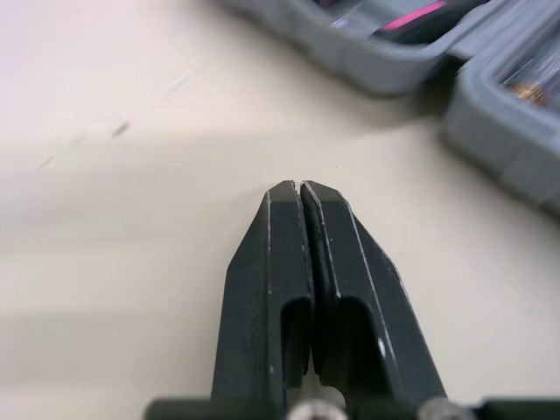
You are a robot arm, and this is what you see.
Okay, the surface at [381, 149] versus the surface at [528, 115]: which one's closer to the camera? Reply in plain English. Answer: Checking the surface at [381, 149] against the surface at [528, 115], the one with less depth is the surface at [528, 115].
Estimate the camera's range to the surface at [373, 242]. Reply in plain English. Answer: The depth at the surface at [373, 242] is 6.7 centimeters.
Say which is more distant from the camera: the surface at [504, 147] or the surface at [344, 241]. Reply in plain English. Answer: Between the surface at [504, 147] and the surface at [344, 241], the one lying at greater depth is the surface at [504, 147].
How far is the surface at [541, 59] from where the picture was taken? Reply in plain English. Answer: The surface at [541, 59] appears at a camera distance of 10.9 centimeters.
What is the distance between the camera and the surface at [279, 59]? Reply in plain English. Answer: The camera sees the surface at [279, 59] at a depth of 13.1 centimeters.
